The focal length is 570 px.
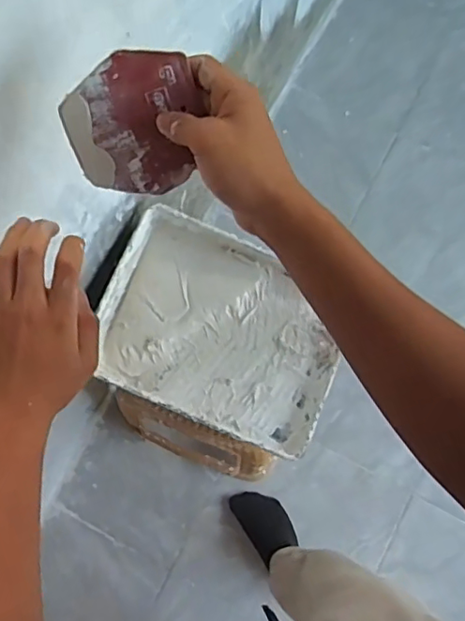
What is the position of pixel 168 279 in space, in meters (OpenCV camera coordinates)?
(-0.100, -0.047, 0.879)

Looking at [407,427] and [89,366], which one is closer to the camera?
[407,427]

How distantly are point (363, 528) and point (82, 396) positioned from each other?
66.8cm

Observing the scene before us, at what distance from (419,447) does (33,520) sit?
24.9cm

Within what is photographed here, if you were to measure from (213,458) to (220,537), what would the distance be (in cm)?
22.3

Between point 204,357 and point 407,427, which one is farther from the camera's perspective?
point 204,357

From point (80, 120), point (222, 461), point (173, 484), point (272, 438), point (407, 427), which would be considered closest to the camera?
point (407, 427)

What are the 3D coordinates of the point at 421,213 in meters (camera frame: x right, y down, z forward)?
(0.444, -0.226, 1.368)

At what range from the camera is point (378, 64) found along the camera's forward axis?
1464 mm

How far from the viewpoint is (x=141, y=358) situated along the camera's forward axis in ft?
2.81

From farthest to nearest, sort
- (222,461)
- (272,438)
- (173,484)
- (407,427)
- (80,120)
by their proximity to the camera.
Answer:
(173,484) > (222,461) > (272,438) > (80,120) > (407,427)

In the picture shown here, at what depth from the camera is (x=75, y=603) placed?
1178 millimetres

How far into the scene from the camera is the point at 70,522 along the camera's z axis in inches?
47.86

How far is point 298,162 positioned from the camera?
1459 millimetres

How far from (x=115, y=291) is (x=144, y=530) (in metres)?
0.65

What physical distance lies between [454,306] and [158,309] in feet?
2.63

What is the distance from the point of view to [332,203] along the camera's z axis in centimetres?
146.7

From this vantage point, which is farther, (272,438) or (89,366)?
(272,438)

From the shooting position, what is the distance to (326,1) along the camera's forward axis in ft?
4.52

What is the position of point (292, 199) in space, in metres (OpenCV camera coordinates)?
(0.037, -0.069, 0.360)

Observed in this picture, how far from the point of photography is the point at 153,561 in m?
1.20

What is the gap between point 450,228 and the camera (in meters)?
1.35

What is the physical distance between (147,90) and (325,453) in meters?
0.98
